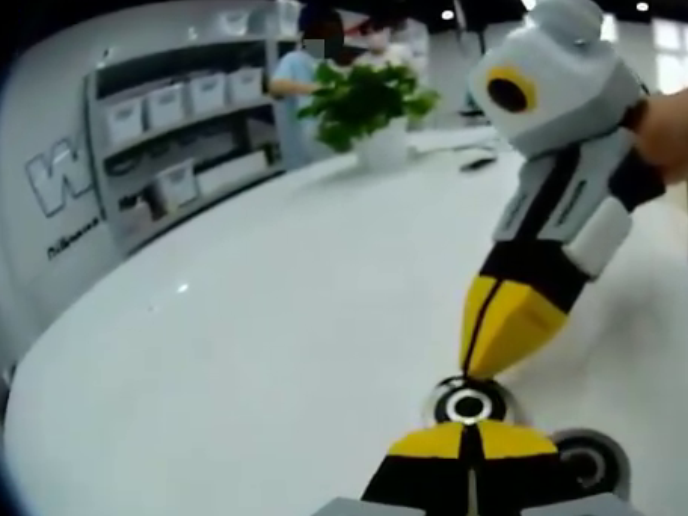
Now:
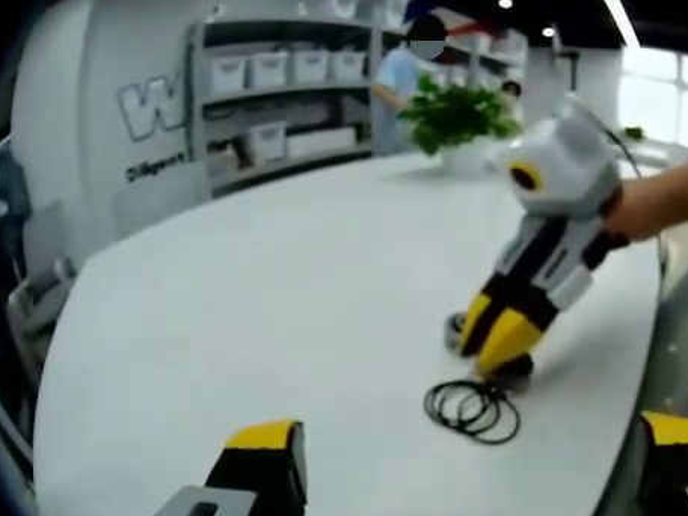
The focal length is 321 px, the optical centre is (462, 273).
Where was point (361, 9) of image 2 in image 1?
[253, 24]
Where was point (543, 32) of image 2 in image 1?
[443, 15]
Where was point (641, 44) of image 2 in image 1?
hidden
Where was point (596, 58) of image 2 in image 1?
[500, 31]
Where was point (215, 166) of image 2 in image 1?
[129, 224]
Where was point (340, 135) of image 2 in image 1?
[250, 160]
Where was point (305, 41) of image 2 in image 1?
[200, 69]
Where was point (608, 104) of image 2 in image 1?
hidden
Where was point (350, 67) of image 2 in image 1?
[248, 85]
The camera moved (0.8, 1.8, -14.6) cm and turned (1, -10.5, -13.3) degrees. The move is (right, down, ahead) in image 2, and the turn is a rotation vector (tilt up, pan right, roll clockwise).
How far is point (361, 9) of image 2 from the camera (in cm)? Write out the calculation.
In image 1: (253, 24)
Lens distortion: too large to triangulate
Estimated depth ≈ 196.3 cm
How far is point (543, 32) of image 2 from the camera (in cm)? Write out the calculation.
In image 1: (443, 15)
Lens distortion: too large to triangulate
Estimated depth ≈ 383.0 cm
